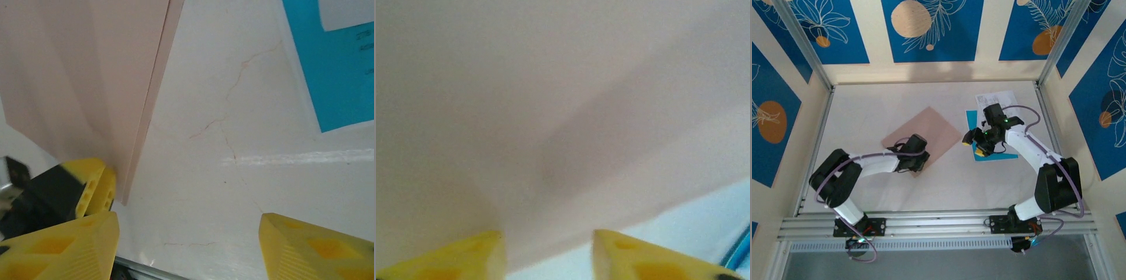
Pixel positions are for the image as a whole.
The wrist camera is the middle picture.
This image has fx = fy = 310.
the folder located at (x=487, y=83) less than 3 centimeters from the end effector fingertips Nope
